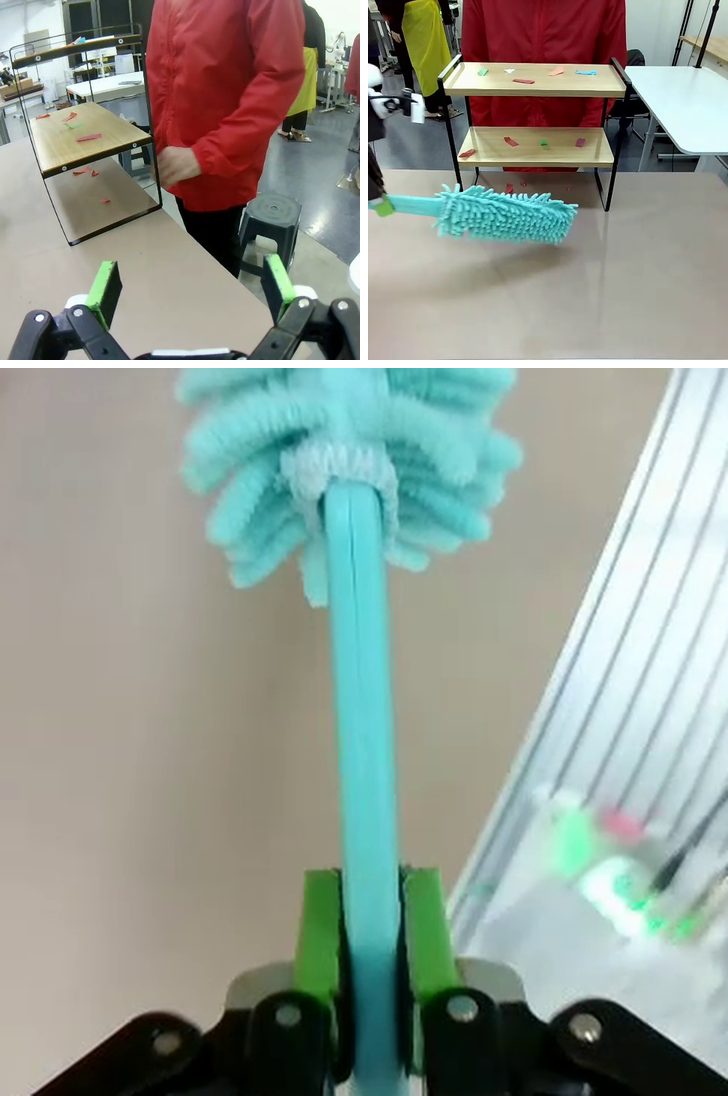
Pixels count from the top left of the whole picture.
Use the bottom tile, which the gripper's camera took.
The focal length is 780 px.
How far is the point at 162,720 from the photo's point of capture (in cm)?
37.5

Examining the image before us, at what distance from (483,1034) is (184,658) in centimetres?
29.9

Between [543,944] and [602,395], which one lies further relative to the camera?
[543,944]

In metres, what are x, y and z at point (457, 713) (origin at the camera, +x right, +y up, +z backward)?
(0.048, 0.009, -0.397)

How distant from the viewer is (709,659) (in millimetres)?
569

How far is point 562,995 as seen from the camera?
1.608 feet

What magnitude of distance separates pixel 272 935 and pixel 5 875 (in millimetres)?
149

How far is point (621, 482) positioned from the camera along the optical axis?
0.377 m

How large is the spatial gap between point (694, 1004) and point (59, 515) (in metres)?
0.516

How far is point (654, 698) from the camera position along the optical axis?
57.0cm

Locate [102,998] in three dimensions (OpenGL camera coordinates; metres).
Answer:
(-0.148, -0.153, -0.413)

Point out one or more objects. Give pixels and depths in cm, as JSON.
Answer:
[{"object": "duster handle", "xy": [364, 721], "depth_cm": 12.7}]

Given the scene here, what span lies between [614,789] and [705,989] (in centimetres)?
17.3

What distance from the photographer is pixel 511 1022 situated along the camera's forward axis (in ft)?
0.349

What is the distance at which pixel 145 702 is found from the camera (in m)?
0.372

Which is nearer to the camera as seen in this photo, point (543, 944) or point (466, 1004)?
point (466, 1004)

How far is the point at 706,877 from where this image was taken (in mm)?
571

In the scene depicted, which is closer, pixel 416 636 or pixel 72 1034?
pixel 416 636
